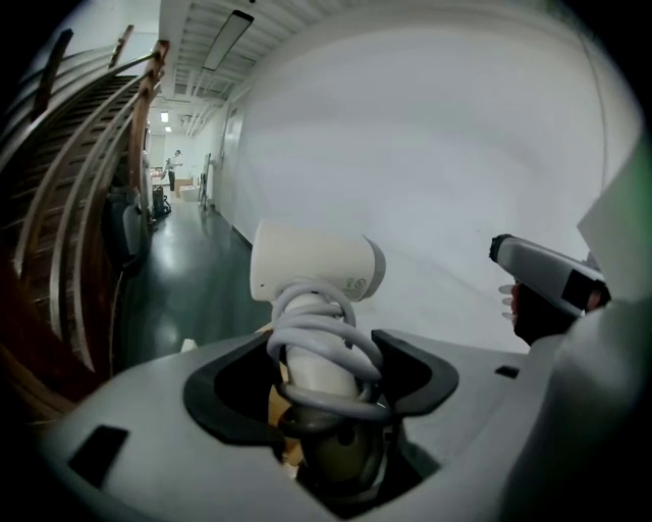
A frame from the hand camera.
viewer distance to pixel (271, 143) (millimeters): 1215
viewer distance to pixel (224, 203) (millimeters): 2318
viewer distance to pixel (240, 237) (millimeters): 1959
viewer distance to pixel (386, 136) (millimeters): 614
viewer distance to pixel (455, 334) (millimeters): 535
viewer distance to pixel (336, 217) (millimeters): 919
